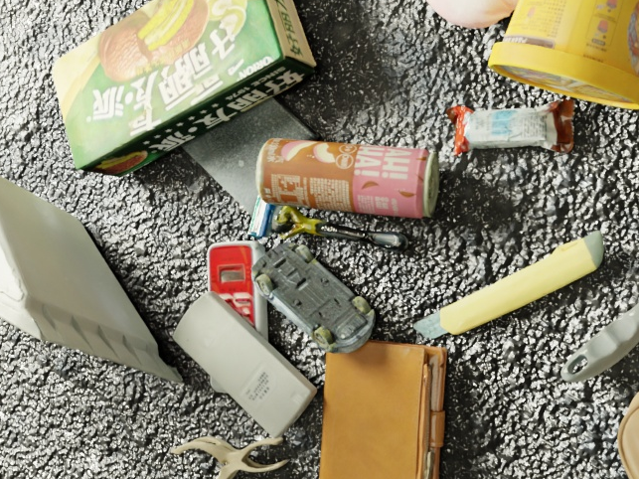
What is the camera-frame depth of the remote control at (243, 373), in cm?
79.3
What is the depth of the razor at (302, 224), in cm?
79.4
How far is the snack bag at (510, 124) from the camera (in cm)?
74.1
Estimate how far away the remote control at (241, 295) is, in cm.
82.1
